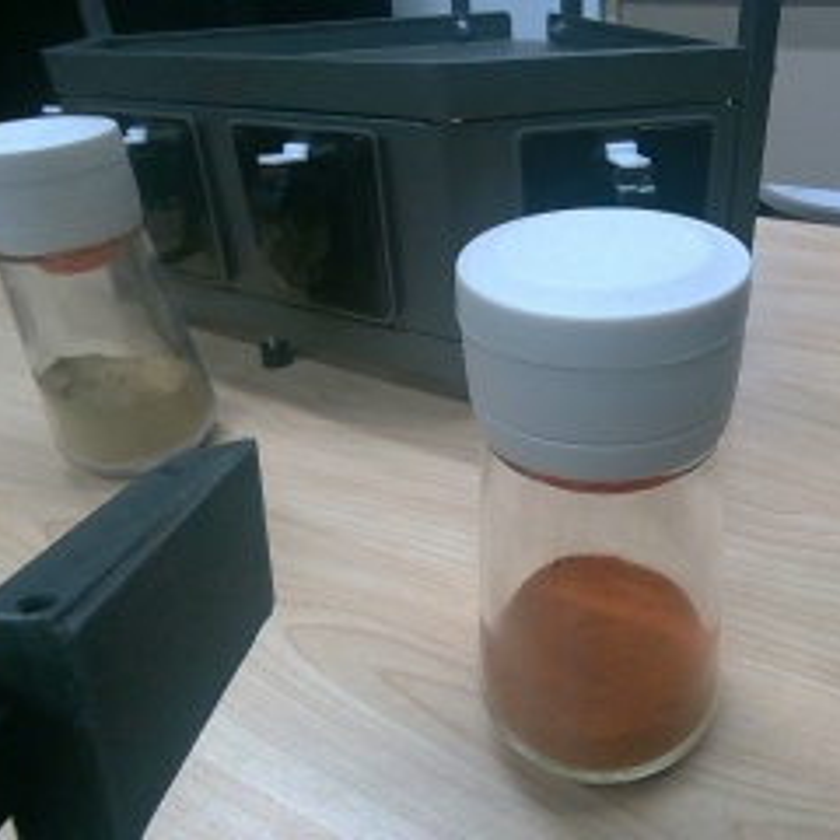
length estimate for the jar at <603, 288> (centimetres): 12.9
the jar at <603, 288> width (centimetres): 4.8
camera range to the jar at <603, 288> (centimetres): 12.4
